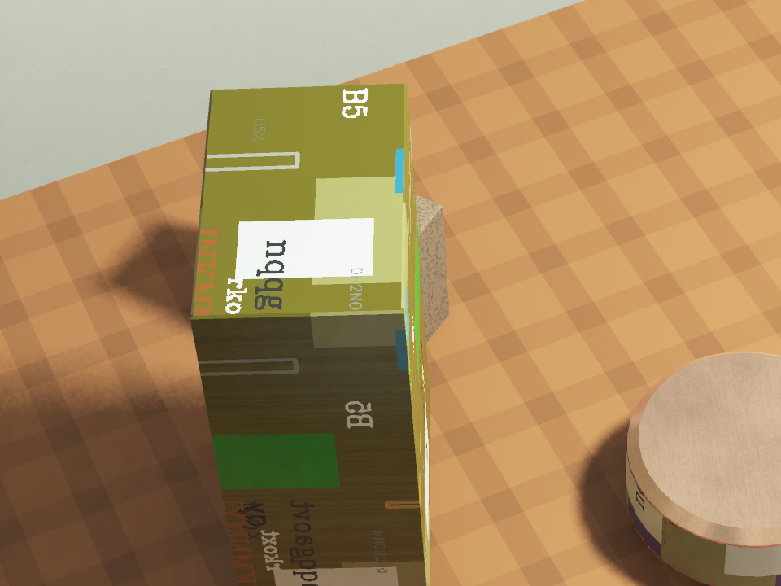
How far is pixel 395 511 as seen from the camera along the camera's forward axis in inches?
32.08

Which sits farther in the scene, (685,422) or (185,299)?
(185,299)

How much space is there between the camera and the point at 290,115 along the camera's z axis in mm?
797

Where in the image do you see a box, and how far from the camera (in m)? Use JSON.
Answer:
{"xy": [315, 334], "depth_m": 0.748}

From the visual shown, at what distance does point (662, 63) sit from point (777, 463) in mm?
240

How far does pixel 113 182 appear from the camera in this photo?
1.012 meters

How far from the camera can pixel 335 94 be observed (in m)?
0.802

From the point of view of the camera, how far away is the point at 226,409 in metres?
0.776

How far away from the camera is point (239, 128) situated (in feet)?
2.606

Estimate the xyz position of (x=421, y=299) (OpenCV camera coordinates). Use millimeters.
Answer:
(11, 2, 875)

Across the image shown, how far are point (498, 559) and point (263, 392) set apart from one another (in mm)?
148

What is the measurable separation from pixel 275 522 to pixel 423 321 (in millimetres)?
104

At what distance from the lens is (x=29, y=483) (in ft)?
2.997

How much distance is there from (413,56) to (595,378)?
50.4 centimetres

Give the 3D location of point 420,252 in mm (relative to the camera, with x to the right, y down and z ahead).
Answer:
(11, -15, 907)

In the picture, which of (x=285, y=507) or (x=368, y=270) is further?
(x=285, y=507)

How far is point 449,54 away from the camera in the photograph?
105.0cm

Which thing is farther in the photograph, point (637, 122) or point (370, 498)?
point (637, 122)
